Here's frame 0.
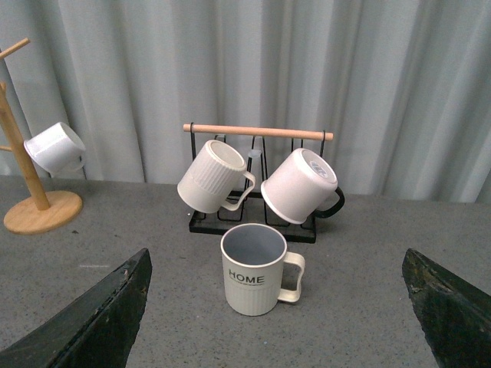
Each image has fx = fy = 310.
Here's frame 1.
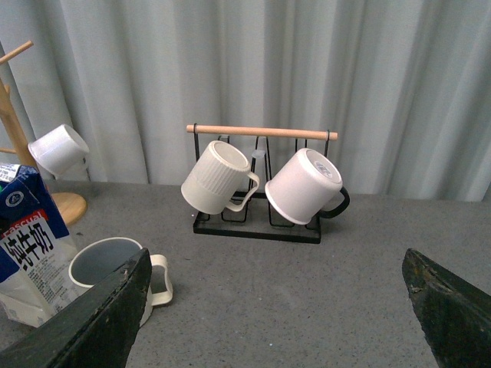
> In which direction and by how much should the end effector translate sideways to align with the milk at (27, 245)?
23.1 cm to the left
